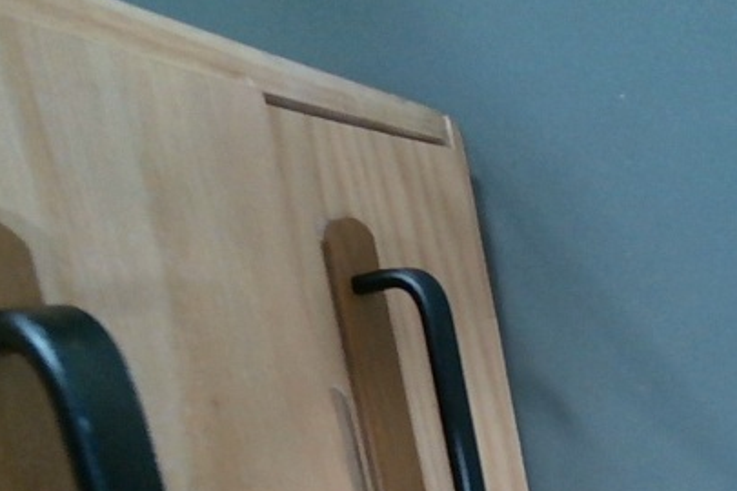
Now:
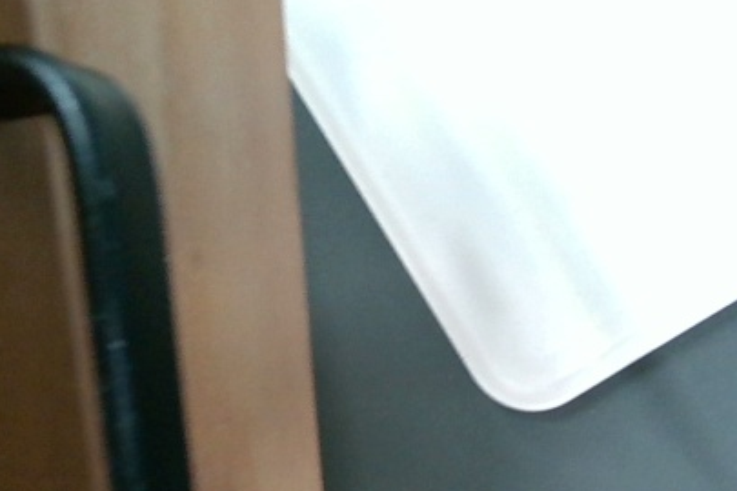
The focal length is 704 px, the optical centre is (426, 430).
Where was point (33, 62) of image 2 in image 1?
moved
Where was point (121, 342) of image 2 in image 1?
moved
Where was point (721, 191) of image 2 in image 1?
out of view
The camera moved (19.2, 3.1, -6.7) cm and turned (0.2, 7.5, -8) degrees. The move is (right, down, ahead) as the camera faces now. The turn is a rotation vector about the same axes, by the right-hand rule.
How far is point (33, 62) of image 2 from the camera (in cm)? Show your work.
In image 1: it moved, so can't triangulate
Depth ≈ 10.8 cm
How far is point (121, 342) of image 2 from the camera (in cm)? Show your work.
In image 1: it moved, so can't triangulate
Depth ≈ 10.9 cm
